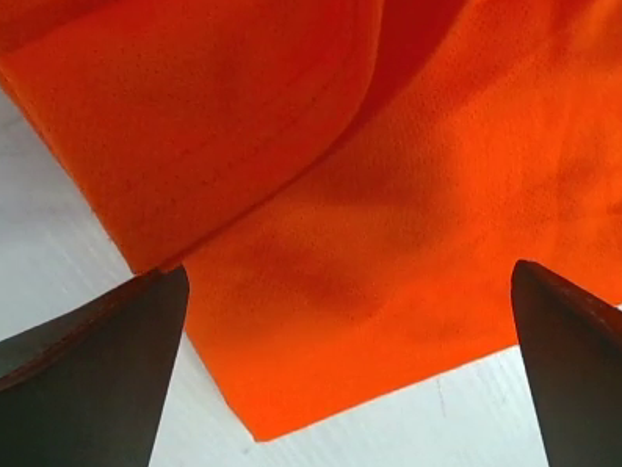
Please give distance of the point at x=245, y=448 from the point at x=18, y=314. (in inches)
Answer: 3.5 inches
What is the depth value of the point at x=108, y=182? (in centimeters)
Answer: About 14.5 centimeters from the camera.
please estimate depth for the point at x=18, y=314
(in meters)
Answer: I'd say 0.165 meters.
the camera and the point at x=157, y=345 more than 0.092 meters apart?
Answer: yes
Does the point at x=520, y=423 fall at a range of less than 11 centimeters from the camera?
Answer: no
